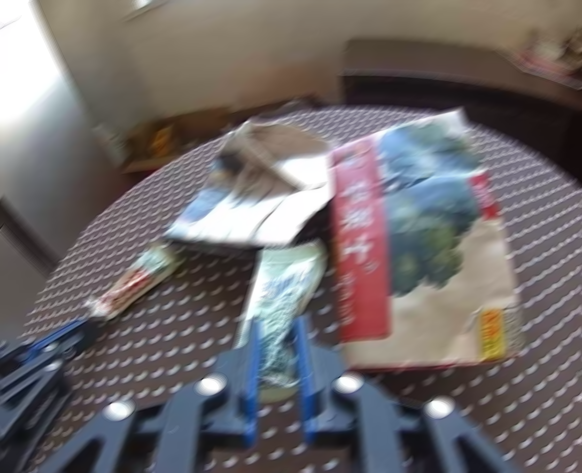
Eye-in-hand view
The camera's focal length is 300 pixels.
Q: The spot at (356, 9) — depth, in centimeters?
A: 75
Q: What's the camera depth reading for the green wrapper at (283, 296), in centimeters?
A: 13
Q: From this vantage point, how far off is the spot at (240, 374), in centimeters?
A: 8
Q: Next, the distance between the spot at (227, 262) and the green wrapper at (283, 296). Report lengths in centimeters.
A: 9
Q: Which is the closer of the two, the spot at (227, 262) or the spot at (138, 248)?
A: spot at (227, 262)
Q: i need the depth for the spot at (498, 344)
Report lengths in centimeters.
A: 10
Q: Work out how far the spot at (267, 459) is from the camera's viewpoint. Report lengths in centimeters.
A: 12
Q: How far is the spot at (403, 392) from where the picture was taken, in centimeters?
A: 13
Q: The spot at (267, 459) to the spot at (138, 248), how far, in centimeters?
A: 20
